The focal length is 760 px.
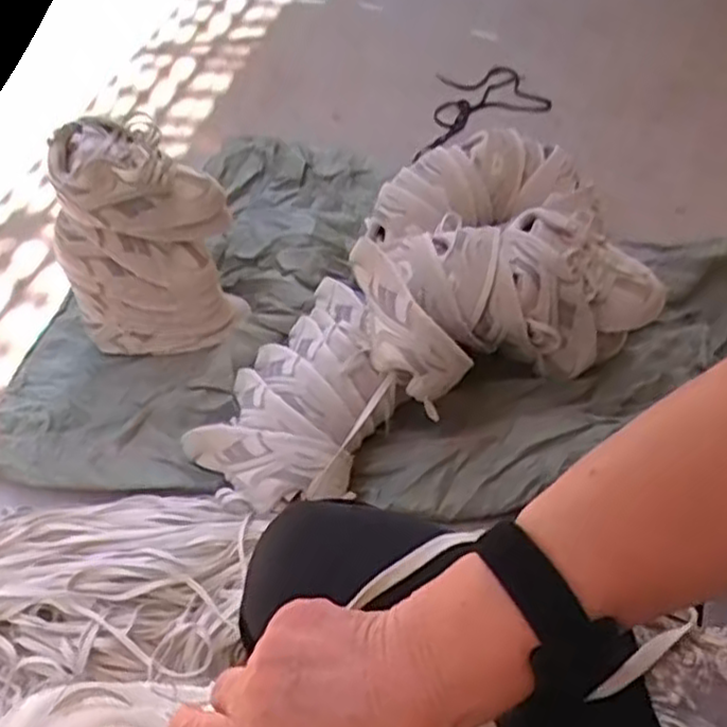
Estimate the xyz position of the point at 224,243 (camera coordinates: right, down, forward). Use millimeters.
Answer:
(-234, -202, 1273)

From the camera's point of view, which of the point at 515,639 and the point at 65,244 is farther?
the point at 65,244

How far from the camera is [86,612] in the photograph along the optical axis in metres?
0.76

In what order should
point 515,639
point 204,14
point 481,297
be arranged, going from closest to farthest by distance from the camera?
point 515,639
point 481,297
point 204,14

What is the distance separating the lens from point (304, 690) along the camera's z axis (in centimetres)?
29.7

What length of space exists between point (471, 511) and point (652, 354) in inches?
14.60

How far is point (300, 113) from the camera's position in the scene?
1.69 m

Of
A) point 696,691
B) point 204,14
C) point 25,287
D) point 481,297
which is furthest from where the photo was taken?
point 204,14

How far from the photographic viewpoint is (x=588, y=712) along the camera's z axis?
1.191ft

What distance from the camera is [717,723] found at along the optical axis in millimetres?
337

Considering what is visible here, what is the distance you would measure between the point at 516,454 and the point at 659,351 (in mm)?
309

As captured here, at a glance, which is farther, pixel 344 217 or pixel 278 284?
pixel 344 217

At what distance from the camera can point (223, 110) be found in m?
1.65

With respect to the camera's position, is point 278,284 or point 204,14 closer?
point 278,284

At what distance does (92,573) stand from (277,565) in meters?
0.43

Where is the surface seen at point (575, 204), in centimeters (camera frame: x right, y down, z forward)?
(32.7, -24.5, 116.4)

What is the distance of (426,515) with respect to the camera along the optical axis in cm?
96.0

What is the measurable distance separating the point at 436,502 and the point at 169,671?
37.6 centimetres

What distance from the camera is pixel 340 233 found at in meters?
1.31

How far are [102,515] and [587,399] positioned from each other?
66.2 centimetres

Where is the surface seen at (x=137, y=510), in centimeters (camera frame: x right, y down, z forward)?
(-26.1, 16.9, 87.2)

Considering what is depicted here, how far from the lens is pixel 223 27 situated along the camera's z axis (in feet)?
6.56

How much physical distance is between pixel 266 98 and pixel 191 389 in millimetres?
868
